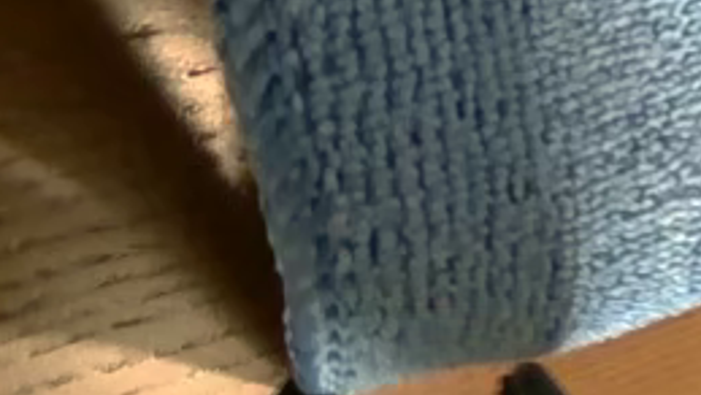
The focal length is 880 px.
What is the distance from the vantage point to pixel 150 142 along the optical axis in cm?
7.1

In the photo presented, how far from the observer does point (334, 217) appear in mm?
71

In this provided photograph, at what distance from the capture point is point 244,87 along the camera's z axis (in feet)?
0.208

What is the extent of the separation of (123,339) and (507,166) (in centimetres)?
4.0

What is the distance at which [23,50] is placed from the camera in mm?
61

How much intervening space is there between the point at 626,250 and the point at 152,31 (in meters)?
0.051

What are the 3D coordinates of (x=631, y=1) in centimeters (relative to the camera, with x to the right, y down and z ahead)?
(2.3, -1.6, 7.0)

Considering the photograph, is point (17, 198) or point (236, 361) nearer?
point (17, 198)

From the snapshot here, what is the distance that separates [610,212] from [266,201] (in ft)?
0.111

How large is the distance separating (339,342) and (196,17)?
1.24 inches

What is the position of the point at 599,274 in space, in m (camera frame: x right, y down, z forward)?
(0.025, 0.007, 0.086)

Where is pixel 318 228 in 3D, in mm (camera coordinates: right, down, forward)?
(-3, 2, 71)

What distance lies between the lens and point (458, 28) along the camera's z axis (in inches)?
2.56

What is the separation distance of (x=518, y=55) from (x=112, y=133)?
0.032 metres

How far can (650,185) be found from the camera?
83 mm

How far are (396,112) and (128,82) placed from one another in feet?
0.066

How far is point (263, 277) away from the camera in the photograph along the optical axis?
0.088m

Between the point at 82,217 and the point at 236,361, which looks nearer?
the point at 82,217

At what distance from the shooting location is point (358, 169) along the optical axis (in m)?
0.069

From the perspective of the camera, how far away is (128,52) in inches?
2.53
